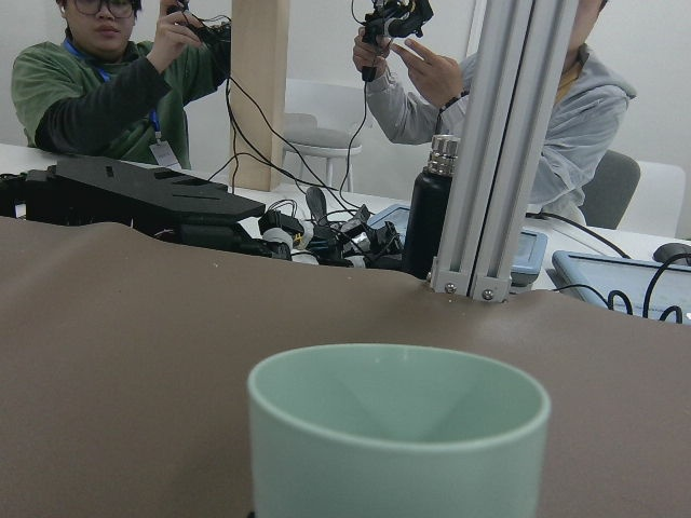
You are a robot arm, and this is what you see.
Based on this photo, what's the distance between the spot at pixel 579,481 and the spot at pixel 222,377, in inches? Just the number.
8.3
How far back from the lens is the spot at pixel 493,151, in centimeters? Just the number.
39.9
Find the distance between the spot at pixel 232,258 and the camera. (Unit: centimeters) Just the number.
47.9
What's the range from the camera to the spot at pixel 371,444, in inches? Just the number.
4.3
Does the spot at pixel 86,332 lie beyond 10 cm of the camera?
Yes
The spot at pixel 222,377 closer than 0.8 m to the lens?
Yes
